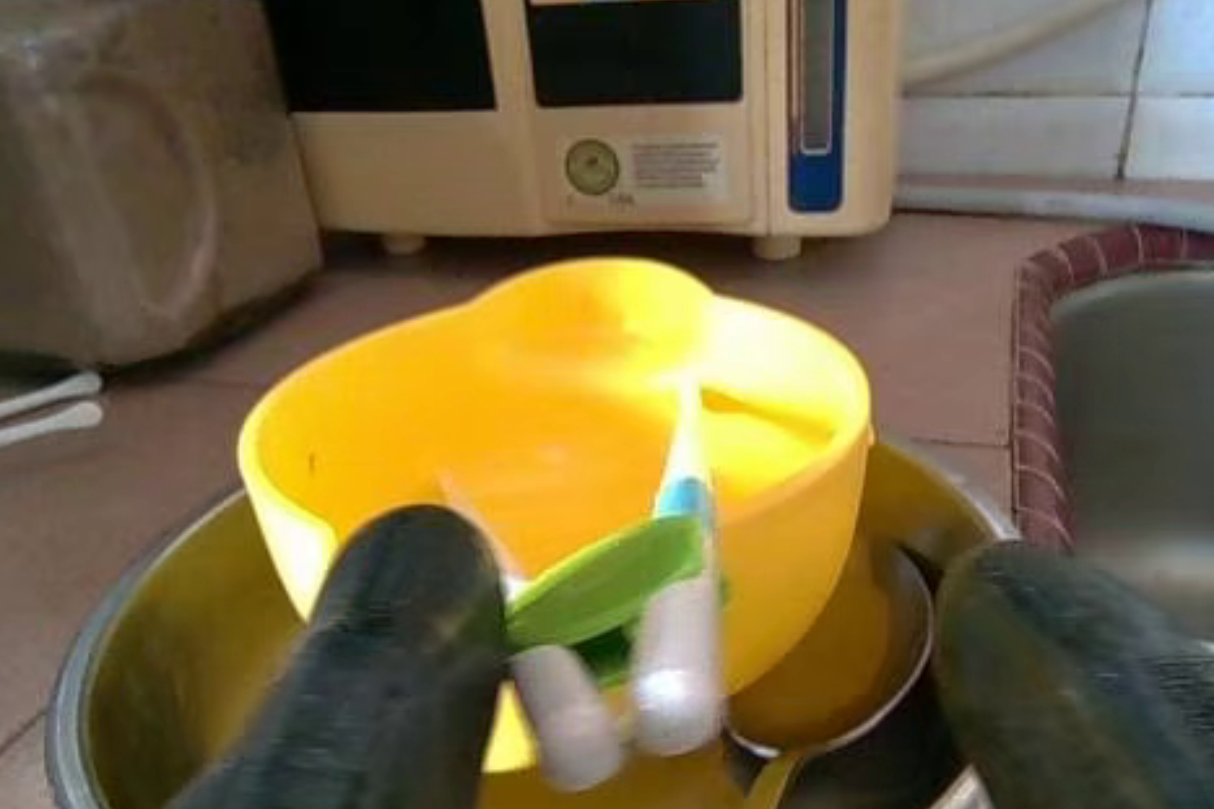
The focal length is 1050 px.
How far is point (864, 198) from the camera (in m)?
0.36
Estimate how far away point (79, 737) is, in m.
0.16
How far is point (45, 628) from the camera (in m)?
0.24
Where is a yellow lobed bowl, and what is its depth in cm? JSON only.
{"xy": [523, 399], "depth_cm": 23.6}
